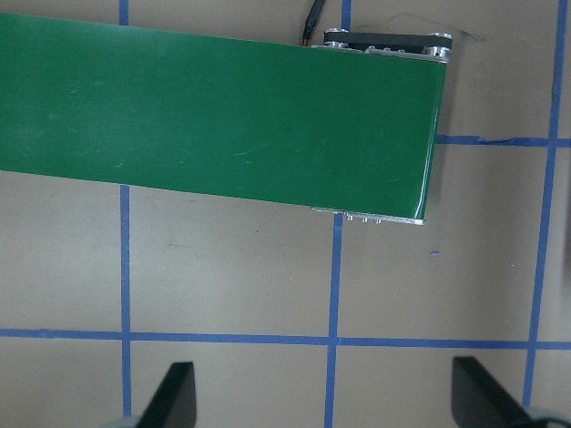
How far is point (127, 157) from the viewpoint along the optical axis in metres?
0.407

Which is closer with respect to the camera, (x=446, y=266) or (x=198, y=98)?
(x=198, y=98)

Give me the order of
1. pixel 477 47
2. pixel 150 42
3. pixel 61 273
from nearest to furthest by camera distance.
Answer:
pixel 150 42 < pixel 477 47 < pixel 61 273

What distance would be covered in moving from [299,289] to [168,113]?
242 millimetres

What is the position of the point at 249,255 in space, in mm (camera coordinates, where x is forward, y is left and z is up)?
(489, 41, -48)

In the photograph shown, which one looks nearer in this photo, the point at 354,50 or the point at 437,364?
the point at 354,50

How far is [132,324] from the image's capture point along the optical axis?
50.1 centimetres

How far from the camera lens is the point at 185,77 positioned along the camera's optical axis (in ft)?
1.311

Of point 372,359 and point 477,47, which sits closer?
point 477,47

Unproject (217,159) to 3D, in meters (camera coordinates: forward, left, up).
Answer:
(0.406, 0.066, 0.052)

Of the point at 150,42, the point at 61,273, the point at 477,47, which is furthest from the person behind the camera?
the point at 61,273

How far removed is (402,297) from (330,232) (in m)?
0.116

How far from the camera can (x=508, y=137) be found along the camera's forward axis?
469mm

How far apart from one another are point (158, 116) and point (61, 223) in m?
0.191

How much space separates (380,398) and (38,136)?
0.473m

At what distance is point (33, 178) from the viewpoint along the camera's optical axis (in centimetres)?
48.0

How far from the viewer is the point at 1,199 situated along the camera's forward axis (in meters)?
0.484

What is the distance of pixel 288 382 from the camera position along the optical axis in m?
0.507

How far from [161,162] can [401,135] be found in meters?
0.232

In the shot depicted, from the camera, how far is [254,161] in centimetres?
40.6

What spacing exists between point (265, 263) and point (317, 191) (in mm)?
126

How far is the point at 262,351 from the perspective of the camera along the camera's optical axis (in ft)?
1.649

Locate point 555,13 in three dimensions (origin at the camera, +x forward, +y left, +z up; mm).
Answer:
(452, -296, 221)
